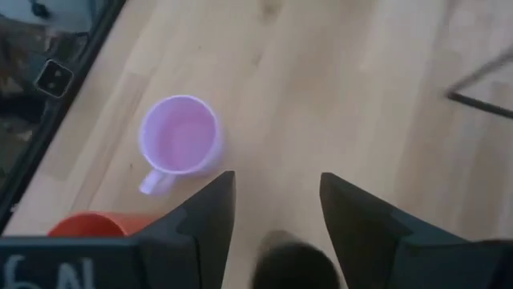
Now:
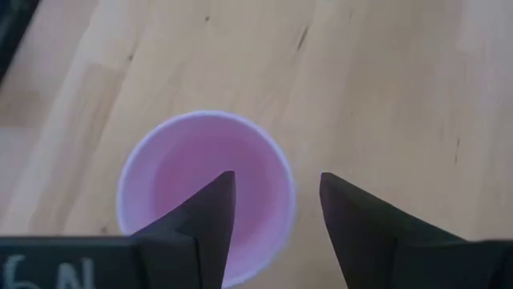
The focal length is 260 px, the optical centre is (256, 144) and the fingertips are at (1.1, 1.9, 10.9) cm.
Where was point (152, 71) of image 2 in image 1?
[166, 78]
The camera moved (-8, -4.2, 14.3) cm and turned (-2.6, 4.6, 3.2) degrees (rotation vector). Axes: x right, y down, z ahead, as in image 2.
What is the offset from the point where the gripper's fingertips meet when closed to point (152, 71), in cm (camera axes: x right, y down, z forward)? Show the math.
In image 1: (166, 78)
Lens distortion: small
Corrected for the turn = (166, 78) rotated by (2.6, -4.6, -3.2) degrees = (136, 69)
Parallax in x = 136 − 152 = -16 px
Pixels from centre = 136 − 256 = -120 px
Depth = (focal length × move right − pixels from centre × move ahead) / parallax = (260 × (-8) − (-120) × 14.3) / (-16) = (-2080 − (-1716)) / (-16) = -364 / (-16) = 22.8 cm
Right of the camera = (x − centre x) × depth / focal length = (152 − 256) × 22.8 / 260 = -9.1 cm
Down from the camera = (y − centre y) × depth / focal length = (71 − 144) × 22.8 / 260 = -6.4 cm
Offset = (right, down, depth) − fingertips = (-9.1, -6.4, 22.8) − (1.1, 1.9, 10.9) = (-10.2, -8.3, 11.9) cm
Would the fingertips close on that exact spot? no
